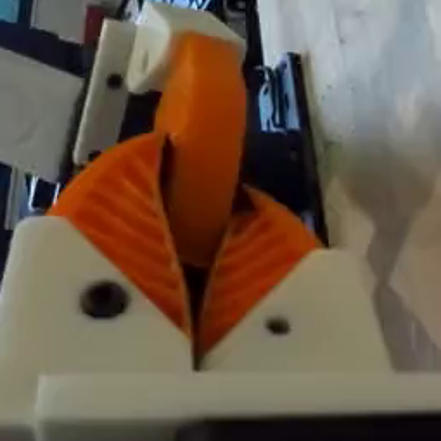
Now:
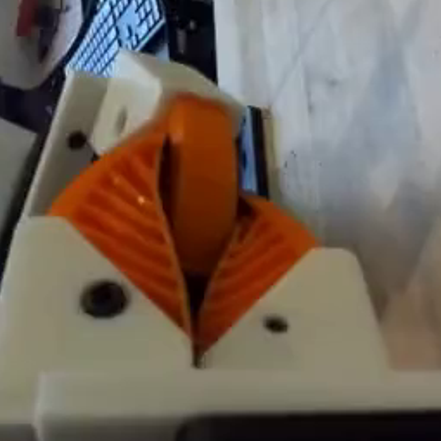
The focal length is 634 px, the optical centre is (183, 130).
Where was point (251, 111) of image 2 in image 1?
[290, 57]
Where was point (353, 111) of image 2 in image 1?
[377, 36]
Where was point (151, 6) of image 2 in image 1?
out of view
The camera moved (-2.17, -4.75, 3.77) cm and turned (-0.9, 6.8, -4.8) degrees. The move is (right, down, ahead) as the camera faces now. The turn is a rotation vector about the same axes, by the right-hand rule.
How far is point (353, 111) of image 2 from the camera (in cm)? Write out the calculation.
Same point in image 1: (377, 36)
Lens distortion: small
Without the rotation = (377, 36) rotated by (0.9, -6.8, 4.8) degrees = (305, 42)
Parallax in y = 42 − 111 = -69 px
Pixels from centre = 42 − 130 = -88 px
Depth = (focal length × move down − pixels from centre × move ahead) / parallax = (634 × (-4.75) − (-88) × 3.77) / (-69) = (-3011.5 − (-331.76)) / (-69) = -2679.74 / (-69) = 38.8 cm
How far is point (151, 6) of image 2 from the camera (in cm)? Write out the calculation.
Same point in image 1: out of view, so can't triangulate
Estimated depth ≈ 72.2 cm
